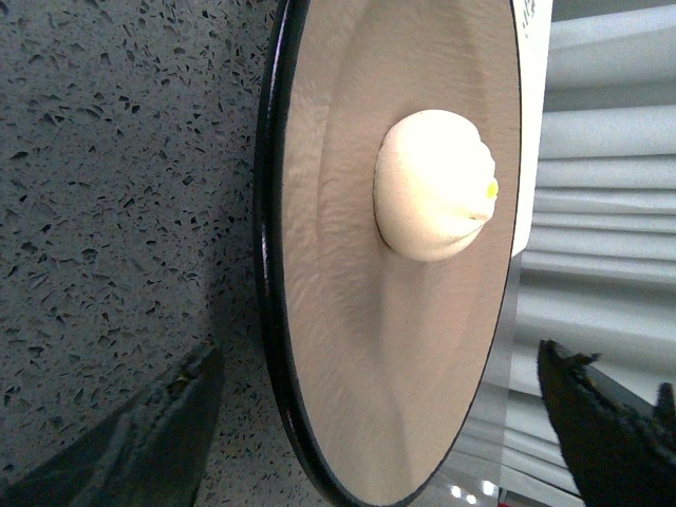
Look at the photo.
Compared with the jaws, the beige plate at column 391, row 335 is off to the right.
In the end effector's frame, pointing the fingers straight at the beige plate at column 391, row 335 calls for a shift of 1.5 cm right and 5.2 cm down.
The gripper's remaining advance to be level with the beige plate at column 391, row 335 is 6.7 cm.
